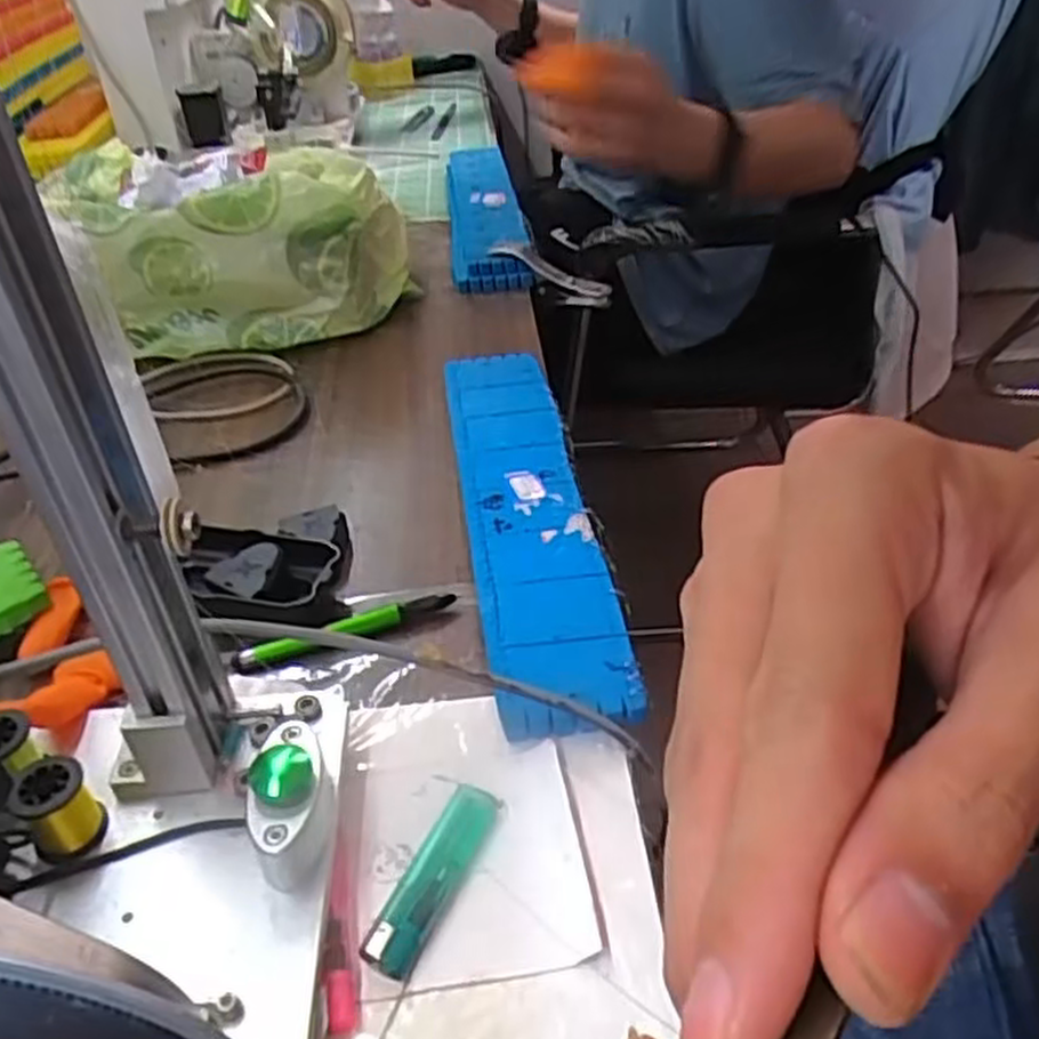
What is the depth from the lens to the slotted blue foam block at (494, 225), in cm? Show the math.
Edges: (481, 148), (492, 293)
Physical size parallel to the image plane ≈ 14.9 cm
Apparent size = √((492 - 481)² + (293 - 148)²) = 145 px
Focal length ≈ 890 px
Distance = focal length · physical size / apparent size = 890 · 14.9 / 145 = 91.5 cm
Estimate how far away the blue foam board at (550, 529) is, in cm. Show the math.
Edges: (487, 356), (576, 731)
Physical size parallel to the image plane ≈ 23.1 cm
Apparent size = √((576 - 487)² + (731 - 356)²) = 385 px
Distance = focal length · physical size / apparent size = 890 · 23.1 / 385 = 53.4 cm
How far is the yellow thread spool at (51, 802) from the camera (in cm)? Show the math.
Edges: (31, 764), (83, 855)
Physical size parallel to the image plane ≈ 4.0 cm
Apparent size = √((83 - 31)² + (855 - 764)²) = 105 px
Distance = focal length · physical size / apparent size = 890 · 4.0 / 105 = 33.9 cm
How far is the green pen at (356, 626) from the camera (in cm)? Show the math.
Edges: (231, 666), (456, 598)
Physical size parallel to the image plane ≈ 12.1 cm
Apparent size = √((456 - 231)² + (666 - 598)²) = 235 px
Distance = focal length · physical size / apparent size = 890 · 12.1 / 235 = 45.8 cm
